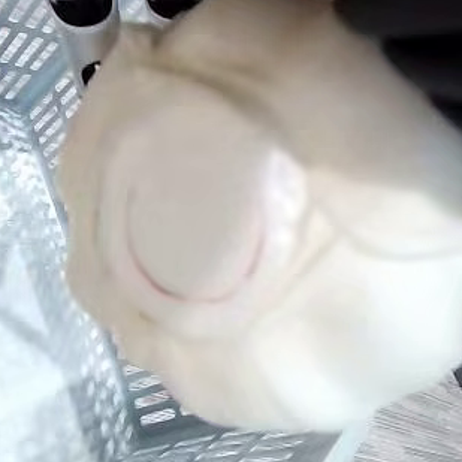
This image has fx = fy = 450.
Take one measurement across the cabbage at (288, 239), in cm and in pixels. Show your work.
Actual size: about 8.5 cm
Endpoints: (108, 55), (430, 384)
Size in pixels = sqrt((430 - 108)^2 + (384 - 55)^2) = 460 px
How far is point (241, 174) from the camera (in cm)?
7.0
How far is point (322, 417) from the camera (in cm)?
7.9
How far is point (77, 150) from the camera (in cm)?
9.0
